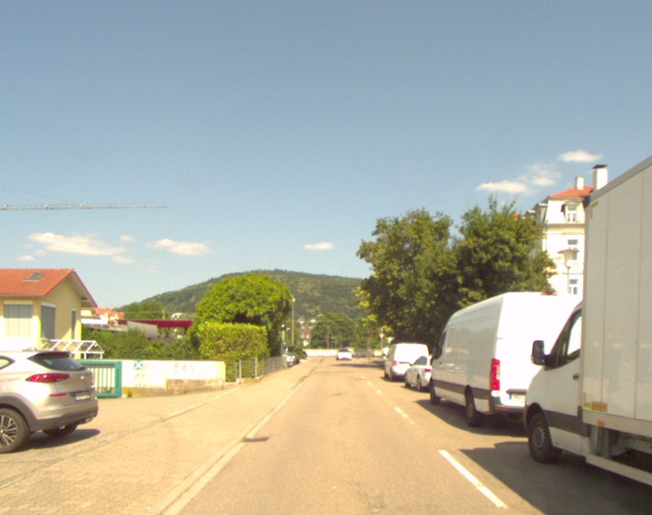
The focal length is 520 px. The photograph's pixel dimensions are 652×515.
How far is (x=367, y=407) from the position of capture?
41.7 ft

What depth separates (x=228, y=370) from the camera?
2493 centimetres

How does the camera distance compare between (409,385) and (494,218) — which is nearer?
(409,385)

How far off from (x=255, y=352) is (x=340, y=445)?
16838mm

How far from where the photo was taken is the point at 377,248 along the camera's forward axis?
44431mm

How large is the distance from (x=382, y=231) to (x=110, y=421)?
34957 mm

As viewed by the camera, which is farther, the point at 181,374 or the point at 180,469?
the point at 181,374

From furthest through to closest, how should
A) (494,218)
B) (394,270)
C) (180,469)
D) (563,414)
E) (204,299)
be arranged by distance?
(394,270) > (204,299) > (494,218) > (180,469) > (563,414)

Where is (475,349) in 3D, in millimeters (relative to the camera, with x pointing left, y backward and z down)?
(-3042, -10428, 1875)

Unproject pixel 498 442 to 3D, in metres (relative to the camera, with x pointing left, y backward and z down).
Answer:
(-2.83, -8.15, 3.03)

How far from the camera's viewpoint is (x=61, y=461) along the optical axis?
24.6ft

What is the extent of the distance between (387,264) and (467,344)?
31717mm

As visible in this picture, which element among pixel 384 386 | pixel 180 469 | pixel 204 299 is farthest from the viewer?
pixel 204 299

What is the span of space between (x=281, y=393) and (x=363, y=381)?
4.98m

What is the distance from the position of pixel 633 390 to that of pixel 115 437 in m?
8.75

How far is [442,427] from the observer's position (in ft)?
31.8

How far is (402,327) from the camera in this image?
46189 mm

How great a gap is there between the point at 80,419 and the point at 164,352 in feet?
116

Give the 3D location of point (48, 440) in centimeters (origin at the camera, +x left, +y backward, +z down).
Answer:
(498, -895, 328)

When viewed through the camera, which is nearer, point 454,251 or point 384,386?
point 384,386

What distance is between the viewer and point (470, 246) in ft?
85.3

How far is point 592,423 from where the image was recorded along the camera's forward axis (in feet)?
16.7

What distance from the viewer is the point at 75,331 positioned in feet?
127
